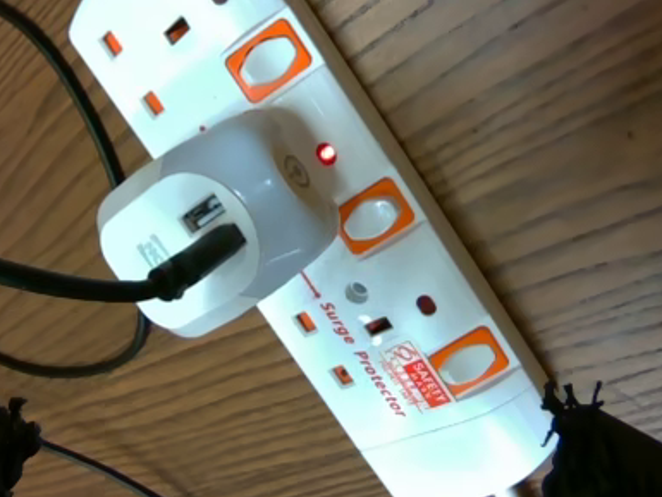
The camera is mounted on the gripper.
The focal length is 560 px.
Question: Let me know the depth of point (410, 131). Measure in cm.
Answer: 17.6 centimeters

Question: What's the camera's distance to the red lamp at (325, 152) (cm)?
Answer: 16.1 centimeters

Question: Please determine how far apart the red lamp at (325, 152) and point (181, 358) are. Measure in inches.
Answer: 5.2 inches

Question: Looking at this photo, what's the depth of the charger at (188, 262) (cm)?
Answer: 12.5 centimeters

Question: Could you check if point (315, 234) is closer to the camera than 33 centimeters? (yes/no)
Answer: Yes

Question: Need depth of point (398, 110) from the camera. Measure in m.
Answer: 0.175 meters

